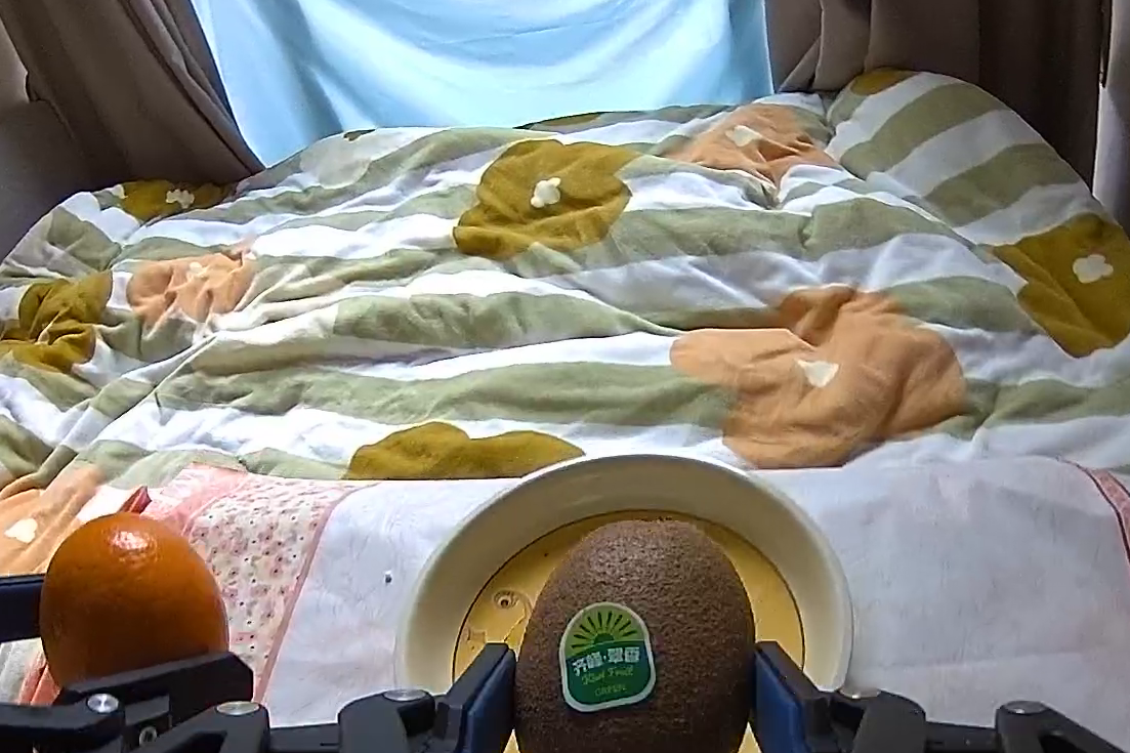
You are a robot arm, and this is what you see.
**Question:** Suppose you stand behind the camera facing the same way. Which shoulder, left or right, is the cream shallow bowl @ (820, 554) farther from?
a. left
b. right
**Answer:** a

**Question:** When the cream shallow bowl @ (820, 554) is dragged toward the photo's centre, which side of it leads, right or left?
a. left
b. right
**Answer:** a

